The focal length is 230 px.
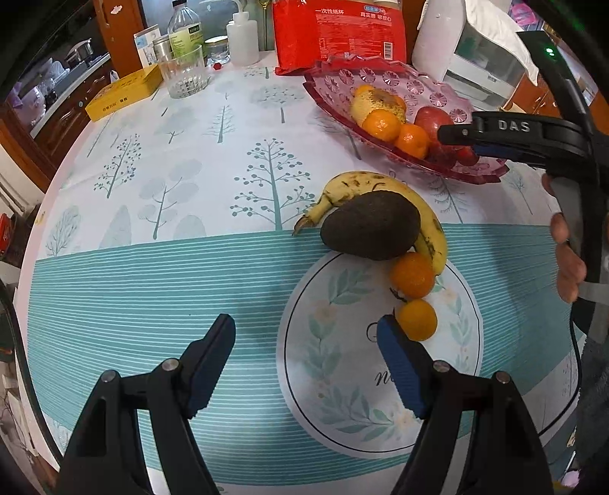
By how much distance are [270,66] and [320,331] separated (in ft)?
1.577

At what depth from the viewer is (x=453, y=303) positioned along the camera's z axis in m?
0.192

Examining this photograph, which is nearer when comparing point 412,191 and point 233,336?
point 233,336

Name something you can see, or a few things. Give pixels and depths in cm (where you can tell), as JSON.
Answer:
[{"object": "dark avocado", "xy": [371, 225], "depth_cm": 16.6}, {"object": "glass tumbler", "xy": [184, 72]}, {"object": "banana", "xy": [385, 187]}, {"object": "yellow box", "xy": [121, 91]}, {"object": "pink glass fruit bowl", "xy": [385, 76]}]

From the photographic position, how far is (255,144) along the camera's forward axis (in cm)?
25.2

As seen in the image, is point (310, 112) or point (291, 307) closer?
point (291, 307)

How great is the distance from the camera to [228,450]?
0.137 metres

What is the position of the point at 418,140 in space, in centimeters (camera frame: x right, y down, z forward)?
(12.2, -12.5, 20.4)

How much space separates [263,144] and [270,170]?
46 mm

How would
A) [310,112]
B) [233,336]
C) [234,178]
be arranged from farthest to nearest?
[310,112] > [234,178] > [233,336]

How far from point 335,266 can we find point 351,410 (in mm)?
124

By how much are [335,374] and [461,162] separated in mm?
259

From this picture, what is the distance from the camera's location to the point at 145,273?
188 millimetres

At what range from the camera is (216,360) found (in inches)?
3.42

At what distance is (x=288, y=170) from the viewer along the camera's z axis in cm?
23.8

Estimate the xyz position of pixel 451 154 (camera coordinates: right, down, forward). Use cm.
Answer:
(16.1, -11.2, 19.9)

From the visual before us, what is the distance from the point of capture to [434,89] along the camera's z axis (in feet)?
0.864

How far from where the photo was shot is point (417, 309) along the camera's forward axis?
0.162m
